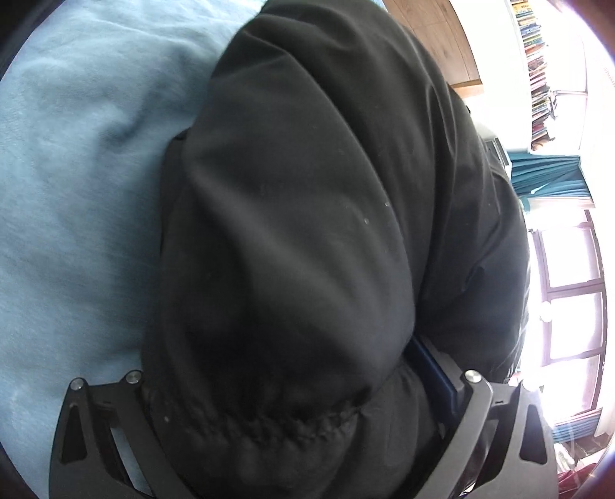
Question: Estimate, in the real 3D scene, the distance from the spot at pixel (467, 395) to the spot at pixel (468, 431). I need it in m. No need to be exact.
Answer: Around 0.02 meters.

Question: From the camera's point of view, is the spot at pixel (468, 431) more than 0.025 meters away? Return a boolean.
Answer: True

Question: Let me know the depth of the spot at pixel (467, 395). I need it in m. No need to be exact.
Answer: The camera is 0.06 meters from the spot at pixel (467, 395).

